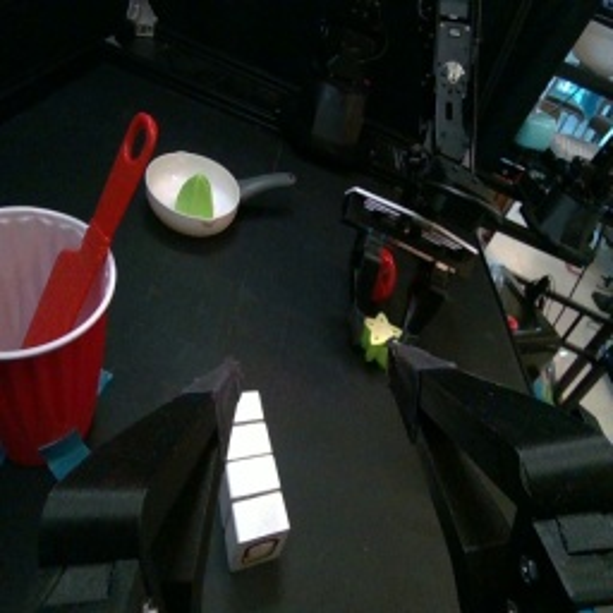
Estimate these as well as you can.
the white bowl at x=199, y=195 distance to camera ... 18.4 in
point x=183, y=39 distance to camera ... 32.7 in
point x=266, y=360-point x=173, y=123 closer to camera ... point x=266, y=360
